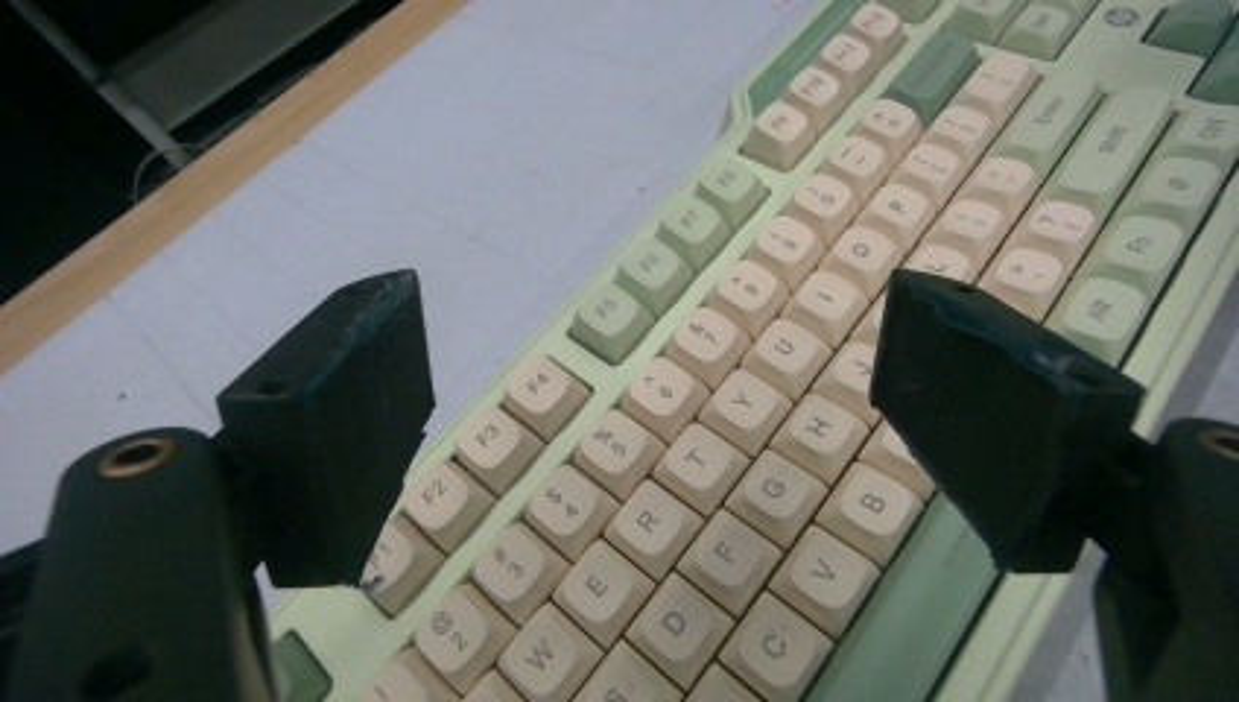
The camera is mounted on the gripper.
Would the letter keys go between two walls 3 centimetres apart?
yep
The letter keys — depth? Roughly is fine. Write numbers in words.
fifteen centimetres
